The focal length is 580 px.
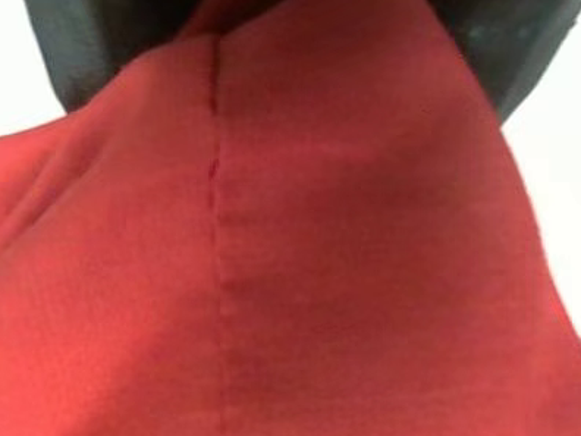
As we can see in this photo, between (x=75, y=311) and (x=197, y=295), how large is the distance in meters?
0.012

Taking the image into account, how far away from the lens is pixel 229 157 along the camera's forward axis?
54mm

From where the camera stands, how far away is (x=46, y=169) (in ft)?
0.204

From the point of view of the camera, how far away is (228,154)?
5.4 cm

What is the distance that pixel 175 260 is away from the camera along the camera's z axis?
0.054 metres

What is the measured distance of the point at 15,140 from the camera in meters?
0.070

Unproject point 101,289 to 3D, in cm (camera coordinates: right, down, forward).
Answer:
(-1.8, 0.7, 5.3)

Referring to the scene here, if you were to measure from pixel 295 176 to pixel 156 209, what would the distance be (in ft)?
0.044

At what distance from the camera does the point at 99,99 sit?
6.1 centimetres

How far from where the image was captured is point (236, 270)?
2.19 inches

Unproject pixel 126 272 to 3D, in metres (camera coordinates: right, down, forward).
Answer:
(-0.016, 0.005, 0.054)

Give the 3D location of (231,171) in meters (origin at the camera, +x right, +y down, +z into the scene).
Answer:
(-0.006, -0.004, 0.054)

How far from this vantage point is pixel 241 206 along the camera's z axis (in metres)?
0.055

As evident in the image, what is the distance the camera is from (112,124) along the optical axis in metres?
0.059
